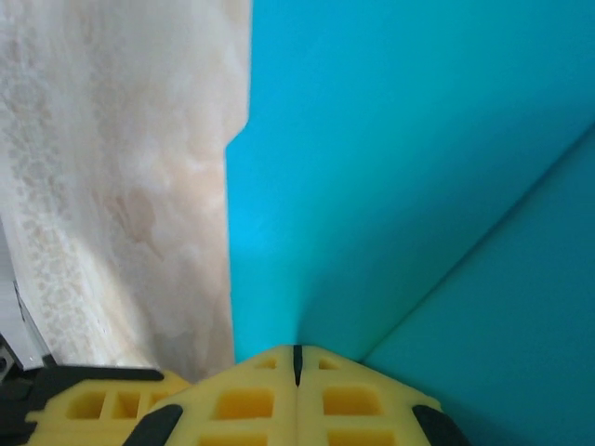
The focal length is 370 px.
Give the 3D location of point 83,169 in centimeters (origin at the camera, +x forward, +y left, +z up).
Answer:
(19.8, 11.7, 3.1)

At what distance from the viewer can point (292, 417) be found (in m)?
0.061

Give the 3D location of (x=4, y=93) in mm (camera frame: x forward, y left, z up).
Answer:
(313, 253, 115)

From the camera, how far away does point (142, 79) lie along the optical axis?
126mm

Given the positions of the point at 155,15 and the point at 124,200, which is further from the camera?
the point at 124,200

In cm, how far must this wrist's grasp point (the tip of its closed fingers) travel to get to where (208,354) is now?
5.7

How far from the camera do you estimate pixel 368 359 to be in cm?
7.7

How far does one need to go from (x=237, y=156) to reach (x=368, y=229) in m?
0.042

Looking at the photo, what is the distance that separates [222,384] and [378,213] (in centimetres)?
4.5

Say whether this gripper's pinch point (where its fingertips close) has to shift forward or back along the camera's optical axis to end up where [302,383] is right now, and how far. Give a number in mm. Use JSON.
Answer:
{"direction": "back", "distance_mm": 22}

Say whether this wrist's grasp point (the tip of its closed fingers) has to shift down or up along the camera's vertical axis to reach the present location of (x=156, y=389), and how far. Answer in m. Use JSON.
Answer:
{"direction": "down", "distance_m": 0.022}

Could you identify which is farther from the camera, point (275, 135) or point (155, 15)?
point (155, 15)

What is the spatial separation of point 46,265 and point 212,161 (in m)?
0.336

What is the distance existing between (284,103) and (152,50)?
0.067 meters

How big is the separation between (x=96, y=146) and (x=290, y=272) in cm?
13.9

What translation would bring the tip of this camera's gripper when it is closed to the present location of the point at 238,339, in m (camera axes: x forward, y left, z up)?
(0.022, 0.019, 0.000)

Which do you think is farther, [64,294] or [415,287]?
[64,294]

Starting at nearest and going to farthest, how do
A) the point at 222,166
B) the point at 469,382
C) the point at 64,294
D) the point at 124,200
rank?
the point at 469,382 → the point at 222,166 → the point at 124,200 → the point at 64,294

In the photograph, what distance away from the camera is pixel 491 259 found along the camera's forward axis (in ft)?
0.181

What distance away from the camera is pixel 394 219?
2.52 inches

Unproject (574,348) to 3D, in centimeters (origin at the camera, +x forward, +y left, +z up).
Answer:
(5.1, -3.9, -1.7)

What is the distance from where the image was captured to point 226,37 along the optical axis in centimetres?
9.0

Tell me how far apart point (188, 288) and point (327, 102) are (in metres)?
0.095

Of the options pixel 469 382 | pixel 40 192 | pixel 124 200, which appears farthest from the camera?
pixel 40 192

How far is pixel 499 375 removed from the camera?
0.193 feet

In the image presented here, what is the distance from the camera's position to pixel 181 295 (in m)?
0.142

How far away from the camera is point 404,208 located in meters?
0.062
